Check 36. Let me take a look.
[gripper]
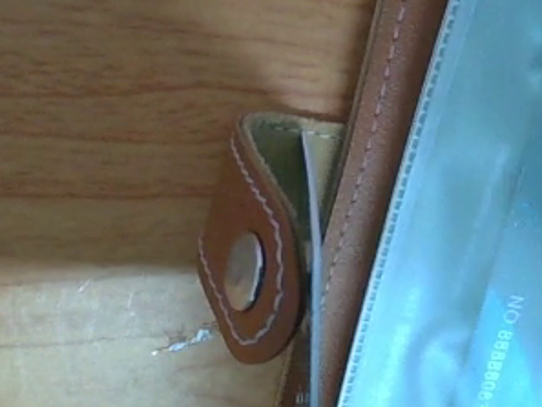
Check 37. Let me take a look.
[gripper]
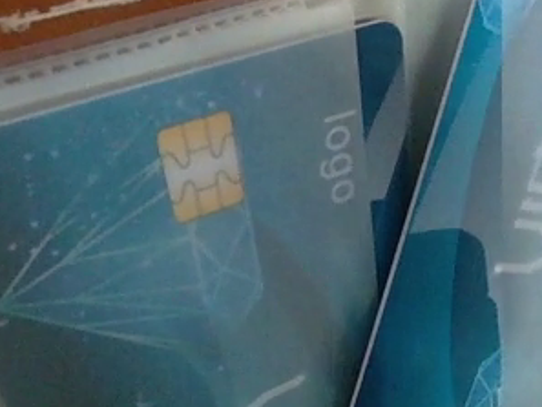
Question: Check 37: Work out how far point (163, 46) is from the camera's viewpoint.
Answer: 7.2 cm

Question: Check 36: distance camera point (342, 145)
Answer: 11.7 cm

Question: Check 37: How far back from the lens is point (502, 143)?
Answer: 9.4 cm

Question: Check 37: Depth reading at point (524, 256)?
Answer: 10.3 cm

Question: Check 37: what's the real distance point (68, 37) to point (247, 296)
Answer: 3.6 cm

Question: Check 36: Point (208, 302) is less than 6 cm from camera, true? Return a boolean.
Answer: false

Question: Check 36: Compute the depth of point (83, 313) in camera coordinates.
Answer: 11.8 cm

